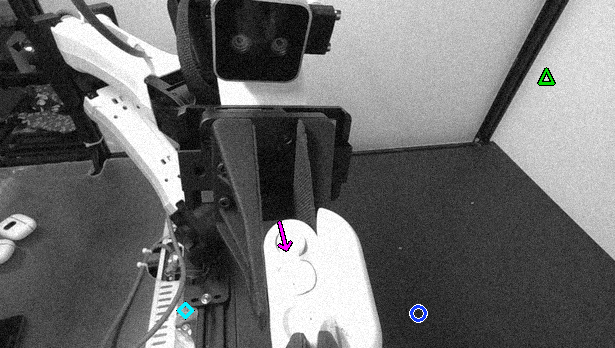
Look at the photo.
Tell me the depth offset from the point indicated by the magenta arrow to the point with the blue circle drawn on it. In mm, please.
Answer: 380
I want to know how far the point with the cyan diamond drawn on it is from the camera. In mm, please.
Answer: 481
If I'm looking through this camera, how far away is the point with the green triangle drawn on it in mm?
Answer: 718
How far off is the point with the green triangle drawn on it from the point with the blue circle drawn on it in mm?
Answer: 626
